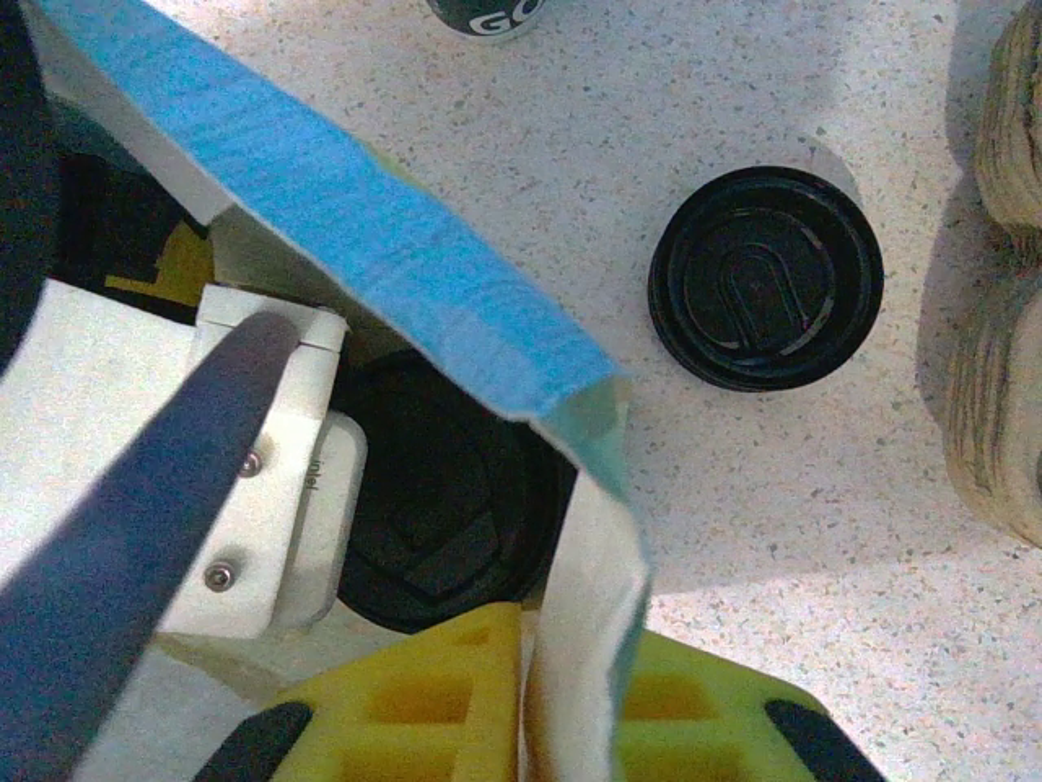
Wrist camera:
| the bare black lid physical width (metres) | 0.091 |
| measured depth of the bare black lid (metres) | 0.270 |
